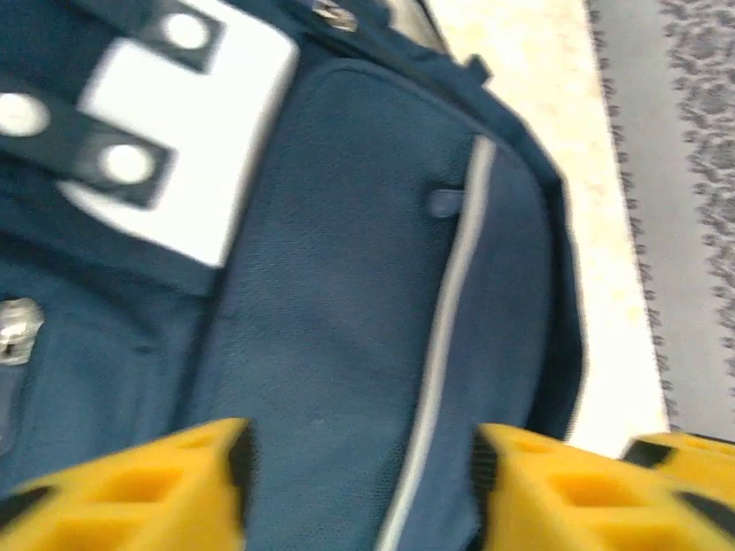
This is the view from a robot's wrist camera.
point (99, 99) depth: 159 millimeters.
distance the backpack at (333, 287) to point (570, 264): 155 millimeters.
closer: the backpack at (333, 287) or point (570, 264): The backpack at (333, 287).
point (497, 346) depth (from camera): 241 millimeters.
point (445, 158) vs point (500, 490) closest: Point (500, 490).
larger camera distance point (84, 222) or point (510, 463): Point (84, 222).
